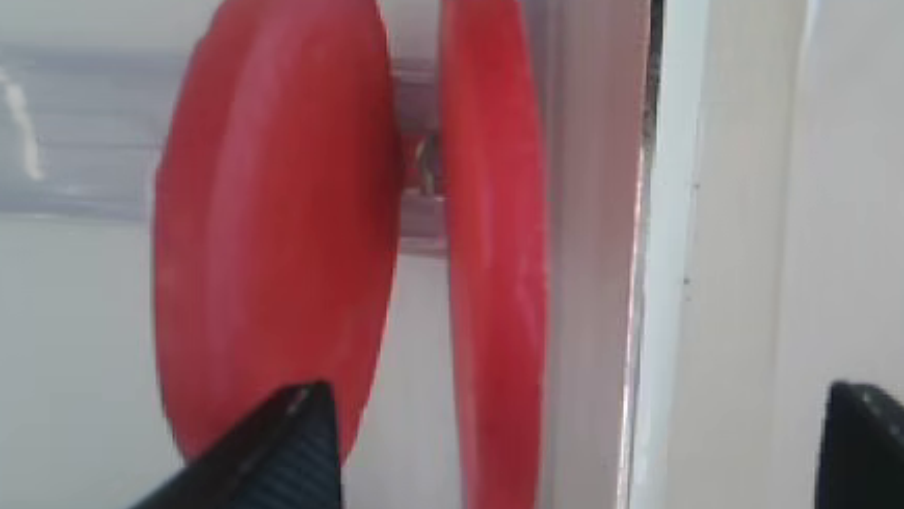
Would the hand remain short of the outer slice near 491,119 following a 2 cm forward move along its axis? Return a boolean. False
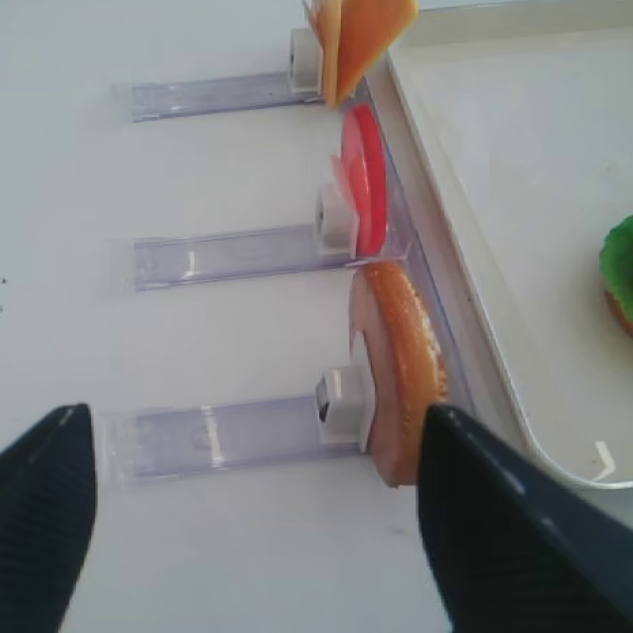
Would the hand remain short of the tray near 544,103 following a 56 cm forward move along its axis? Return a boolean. False
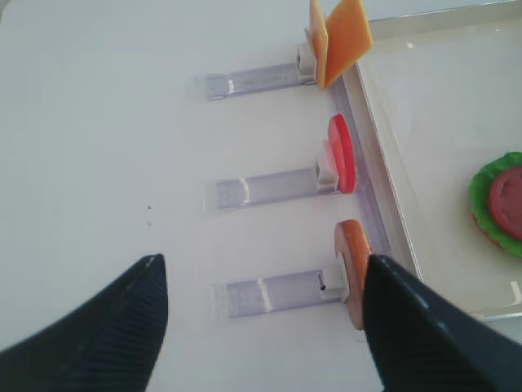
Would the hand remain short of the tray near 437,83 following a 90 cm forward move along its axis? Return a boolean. False
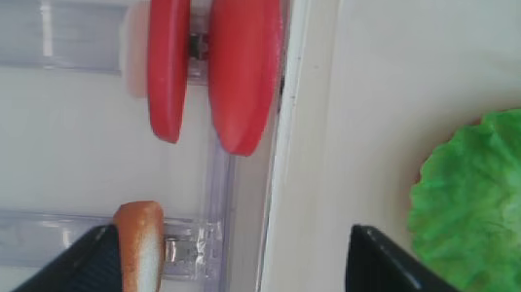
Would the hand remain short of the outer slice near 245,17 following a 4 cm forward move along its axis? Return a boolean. True
